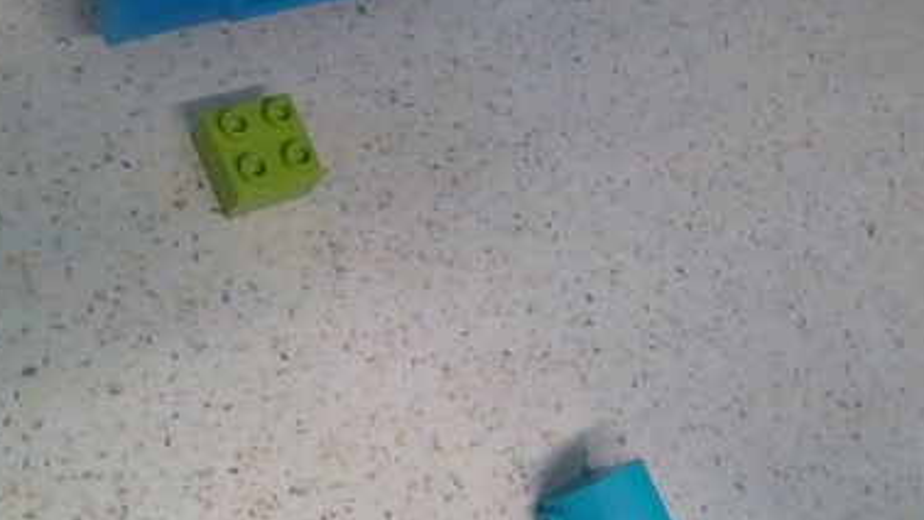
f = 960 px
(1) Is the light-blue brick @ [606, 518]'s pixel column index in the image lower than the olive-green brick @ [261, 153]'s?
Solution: no
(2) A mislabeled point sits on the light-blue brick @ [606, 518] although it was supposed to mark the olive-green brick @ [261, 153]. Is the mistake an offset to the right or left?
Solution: right
